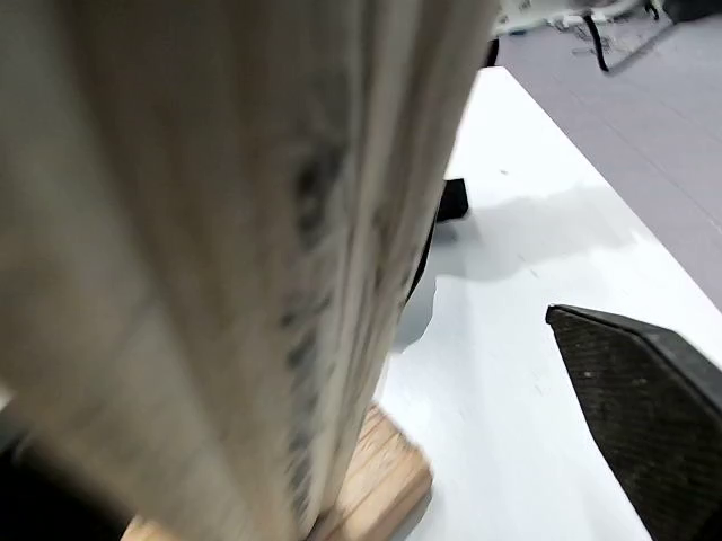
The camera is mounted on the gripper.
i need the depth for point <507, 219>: 26.9 centimetres.
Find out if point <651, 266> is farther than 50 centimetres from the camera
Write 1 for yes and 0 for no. 0
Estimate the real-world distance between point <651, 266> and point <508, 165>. 15.7 centimetres.
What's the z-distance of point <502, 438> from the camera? 15.1 centimetres.
